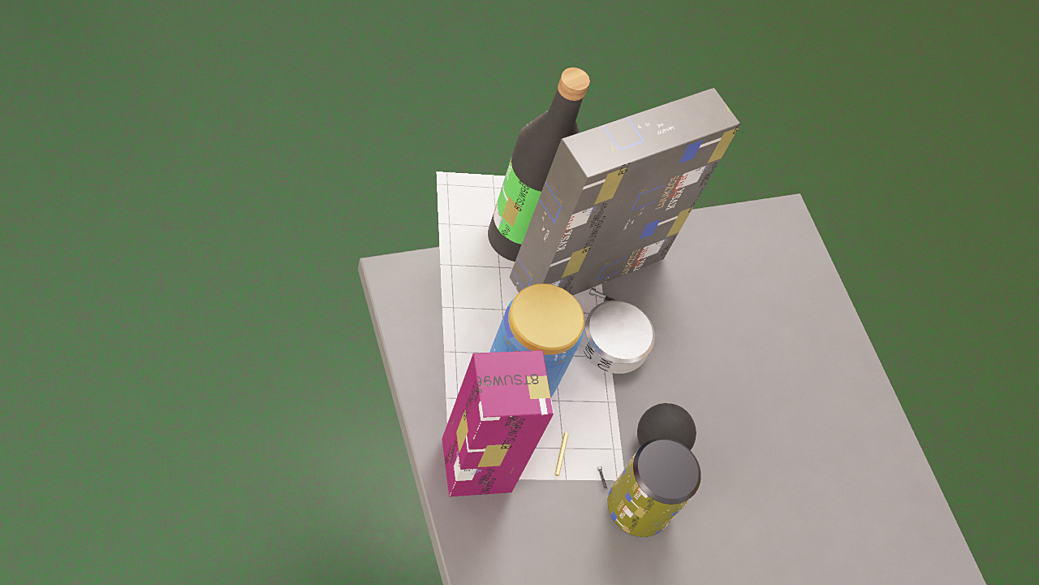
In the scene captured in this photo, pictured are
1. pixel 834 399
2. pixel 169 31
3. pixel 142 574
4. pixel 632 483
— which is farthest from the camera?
pixel 169 31

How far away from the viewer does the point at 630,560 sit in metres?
1.325

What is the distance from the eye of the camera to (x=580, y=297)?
4.871 ft

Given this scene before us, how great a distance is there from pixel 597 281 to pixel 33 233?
4.011 ft

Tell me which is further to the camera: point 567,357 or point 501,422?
point 567,357

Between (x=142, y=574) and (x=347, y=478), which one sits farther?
(x=347, y=478)

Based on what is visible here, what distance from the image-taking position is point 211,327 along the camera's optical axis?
7.179ft

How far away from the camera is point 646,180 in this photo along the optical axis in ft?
4.284

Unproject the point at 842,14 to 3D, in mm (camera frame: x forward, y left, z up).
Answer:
(2949, -785, 675)

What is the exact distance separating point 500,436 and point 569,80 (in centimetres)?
37.2

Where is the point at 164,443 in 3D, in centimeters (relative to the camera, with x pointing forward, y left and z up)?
(206.1, 60.3, -25.6)

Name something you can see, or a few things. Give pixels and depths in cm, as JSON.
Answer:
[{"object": "ball", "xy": [667, 425], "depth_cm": 134.5}]

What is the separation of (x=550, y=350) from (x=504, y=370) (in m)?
0.110

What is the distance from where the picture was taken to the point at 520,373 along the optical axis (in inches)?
46.34

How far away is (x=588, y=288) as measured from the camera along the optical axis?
149.2cm

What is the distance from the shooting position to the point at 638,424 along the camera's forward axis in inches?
54.20

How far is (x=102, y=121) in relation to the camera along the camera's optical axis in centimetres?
236.3

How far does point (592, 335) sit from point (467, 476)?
0.248 m
